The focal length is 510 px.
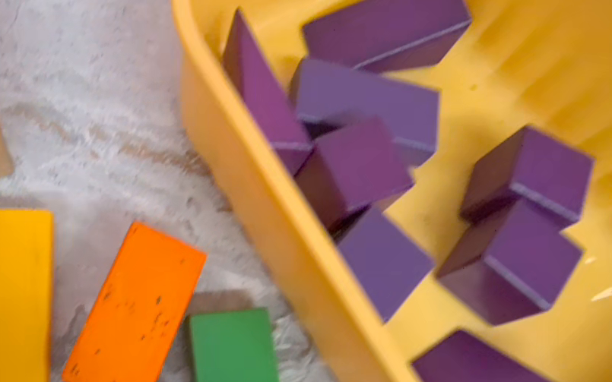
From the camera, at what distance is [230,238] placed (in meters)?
0.215

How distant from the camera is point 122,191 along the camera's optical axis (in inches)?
8.11

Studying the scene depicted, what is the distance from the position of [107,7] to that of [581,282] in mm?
236

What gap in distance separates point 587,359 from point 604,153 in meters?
0.080

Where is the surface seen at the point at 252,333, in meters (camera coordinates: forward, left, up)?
(0.187, 0.019, -0.049)

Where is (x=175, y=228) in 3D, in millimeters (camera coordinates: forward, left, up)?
(208, 53, -14)

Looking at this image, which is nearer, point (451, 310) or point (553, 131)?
point (451, 310)

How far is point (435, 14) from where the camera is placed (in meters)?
0.261

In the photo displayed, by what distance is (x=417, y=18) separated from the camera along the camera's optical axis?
26.1 cm

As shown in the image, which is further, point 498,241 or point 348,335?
point 498,241

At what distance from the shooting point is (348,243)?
0.195m

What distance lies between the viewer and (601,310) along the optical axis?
25.6 centimetres

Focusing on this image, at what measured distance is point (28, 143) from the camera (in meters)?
0.200

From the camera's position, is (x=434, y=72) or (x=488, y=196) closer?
(x=488, y=196)

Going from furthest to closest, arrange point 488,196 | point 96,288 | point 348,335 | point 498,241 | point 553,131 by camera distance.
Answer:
1. point 553,131
2. point 488,196
3. point 498,241
4. point 96,288
5. point 348,335

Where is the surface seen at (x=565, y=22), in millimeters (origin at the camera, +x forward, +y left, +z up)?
(258, -95, 59)

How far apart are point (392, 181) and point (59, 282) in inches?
5.16

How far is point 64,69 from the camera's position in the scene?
8.62 inches

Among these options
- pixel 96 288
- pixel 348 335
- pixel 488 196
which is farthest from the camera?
pixel 488 196

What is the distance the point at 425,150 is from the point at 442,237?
0.035 m

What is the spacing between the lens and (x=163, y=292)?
167mm

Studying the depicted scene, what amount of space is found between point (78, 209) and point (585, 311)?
0.213 meters

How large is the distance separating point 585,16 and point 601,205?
73 millimetres
